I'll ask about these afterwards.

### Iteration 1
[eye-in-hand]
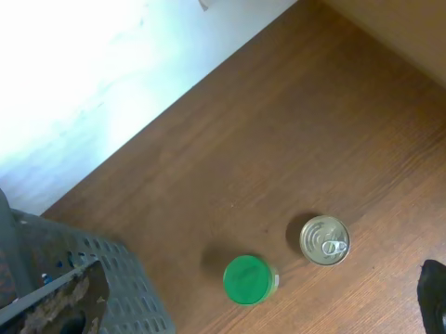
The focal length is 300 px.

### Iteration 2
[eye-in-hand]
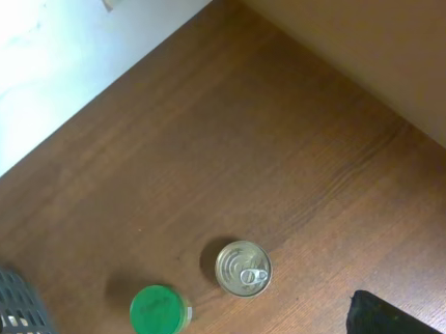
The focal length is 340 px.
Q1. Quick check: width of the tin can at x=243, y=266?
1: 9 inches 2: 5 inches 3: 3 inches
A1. 3: 3 inches

